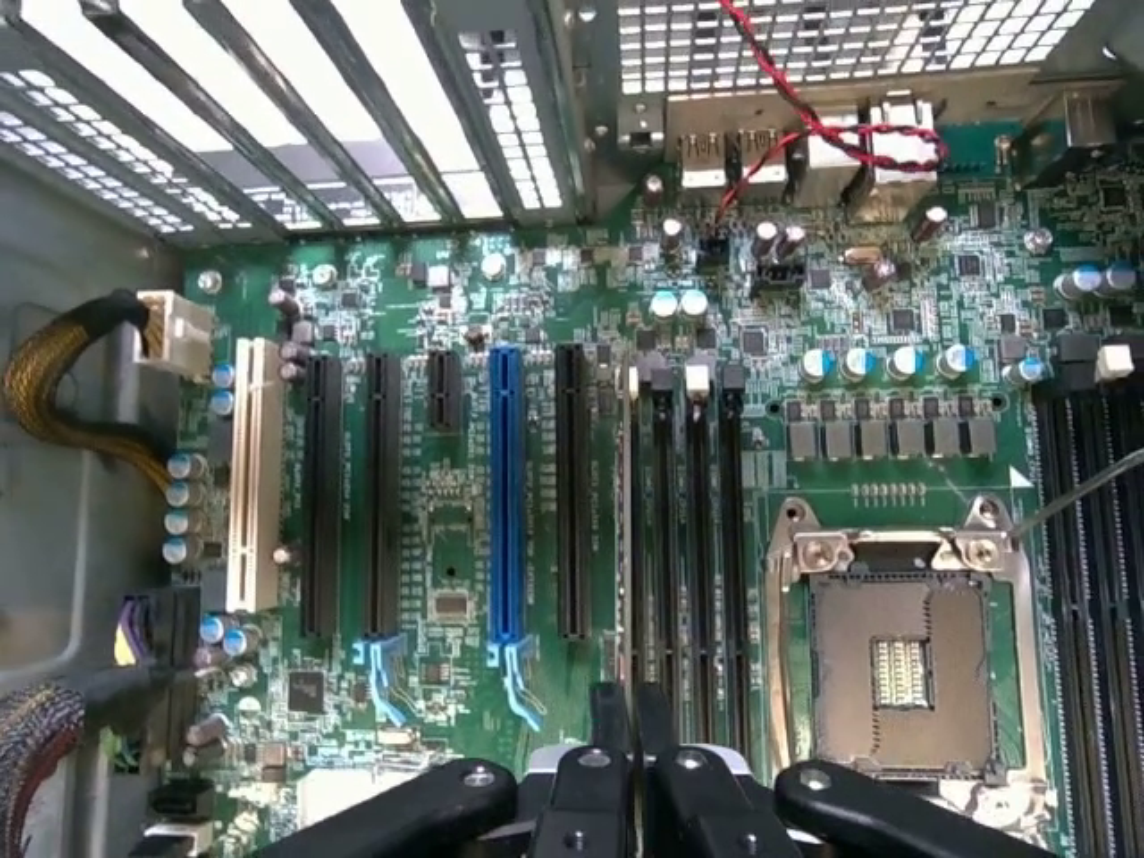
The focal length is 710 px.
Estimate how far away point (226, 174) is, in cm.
19.8
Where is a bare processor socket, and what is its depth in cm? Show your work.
Pixel: (901, 672)
Edges: (768, 643), (1036, 641)
Size in pixels = √((1036 − 768)² + (643 − 641)²) = 268 px
Physical size ≈ 7.7 cm
Distance = focal length × physical size / size in pixels = 710 × 7.7 / 268 = 20.4 cm
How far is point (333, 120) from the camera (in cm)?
17.3
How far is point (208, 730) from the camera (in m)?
0.220
